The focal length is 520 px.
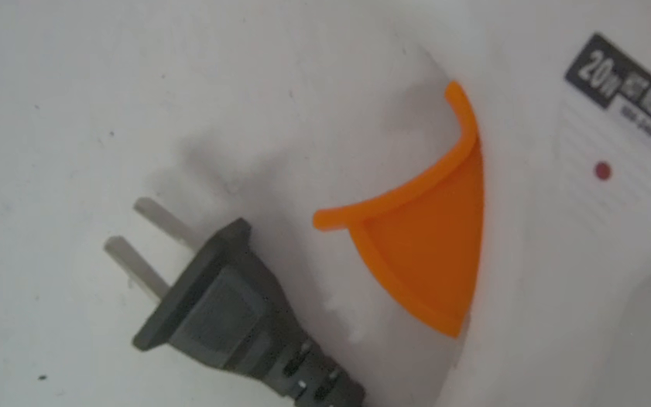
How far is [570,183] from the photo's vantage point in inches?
2.90

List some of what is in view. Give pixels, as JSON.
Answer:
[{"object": "white glue gun", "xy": [545, 189]}]

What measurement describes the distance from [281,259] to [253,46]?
4.3 cm

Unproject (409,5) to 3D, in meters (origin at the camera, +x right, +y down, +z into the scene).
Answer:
(0.014, -0.030, 0.083)

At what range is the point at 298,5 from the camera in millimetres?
108

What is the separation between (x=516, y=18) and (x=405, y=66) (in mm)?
30

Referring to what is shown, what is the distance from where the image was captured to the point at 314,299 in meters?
0.11

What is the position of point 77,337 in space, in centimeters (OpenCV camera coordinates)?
(-5.5, 2.8, 12.5)

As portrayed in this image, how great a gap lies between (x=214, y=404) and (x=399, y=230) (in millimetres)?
55

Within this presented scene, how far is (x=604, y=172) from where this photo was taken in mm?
73

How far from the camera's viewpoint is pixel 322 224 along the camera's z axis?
0.11m

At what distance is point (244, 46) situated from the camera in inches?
4.40

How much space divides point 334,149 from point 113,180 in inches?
2.00

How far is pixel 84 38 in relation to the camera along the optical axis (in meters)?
0.12

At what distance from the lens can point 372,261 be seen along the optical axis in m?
0.10
